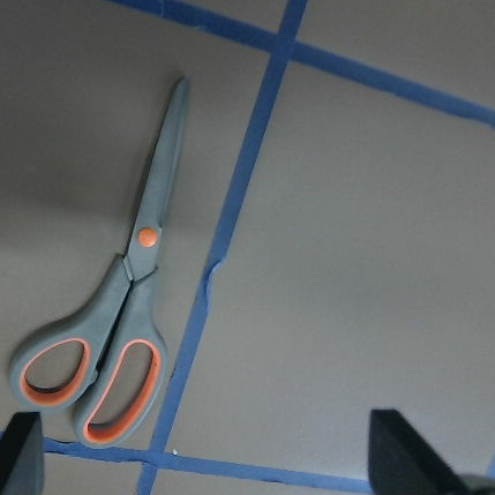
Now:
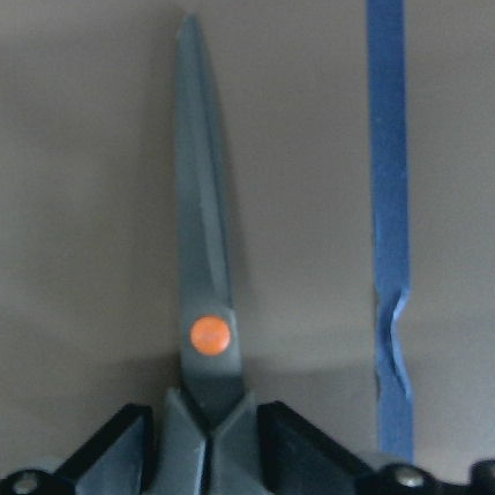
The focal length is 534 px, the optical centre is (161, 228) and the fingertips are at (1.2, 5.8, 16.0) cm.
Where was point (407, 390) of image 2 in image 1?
[207, 306]
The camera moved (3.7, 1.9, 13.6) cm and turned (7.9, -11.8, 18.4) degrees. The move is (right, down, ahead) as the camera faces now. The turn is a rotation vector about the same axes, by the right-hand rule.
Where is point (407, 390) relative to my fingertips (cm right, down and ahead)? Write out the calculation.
Match in image 1: (207, 306)
Lens distortion: small
With the camera's turn undone = (207, 306) rotated by (-7.9, 11.8, -18.4) degrees = (360, 349)
Parallax in x = 360 − 407 = -47 px
Pixels from centre = 360 − 161 = 199 px
Depth = (focal length × move right − pixels from centre × move ahead) ÷ parallax = (534 × 3.7 − 199 × 13.6) ÷ (-47) = (1975.8 − 2706.4) ÷ (-47) = -730.6 ÷ (-47) = 15.5 cm
Right of the camera = (x − centre x) × depth ÷ focal length = (407 − 161) × 15.5 ÷ 534 = 7.1 cm
Down from the camera = (y − centre y) × depth ÷ focal length = (390 − 228) × 15.5 ÷ 534 = 4.7 cm
From the fingertips = (right, down, depth) − fingertips = (7.1, 4.7, 15.5) − (1.2, 5.8, 16.0) = (5.9, -1.1, -0.5) cm
Between the fingers? no
